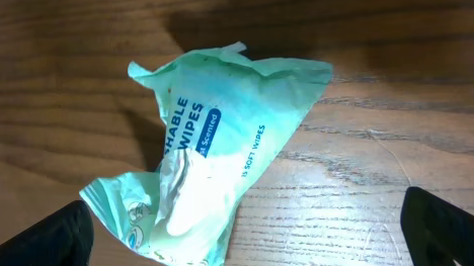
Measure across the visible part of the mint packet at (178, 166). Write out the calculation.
Actual span ≈ 10.4 cm
Endpoints: (133, 249), (244, 46)
Span in the image = sqrt((244 - 133)^2 + (249 - 46)^2) = 231 px
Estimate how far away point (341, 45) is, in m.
0.140
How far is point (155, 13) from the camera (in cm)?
16.6
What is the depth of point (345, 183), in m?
0.150
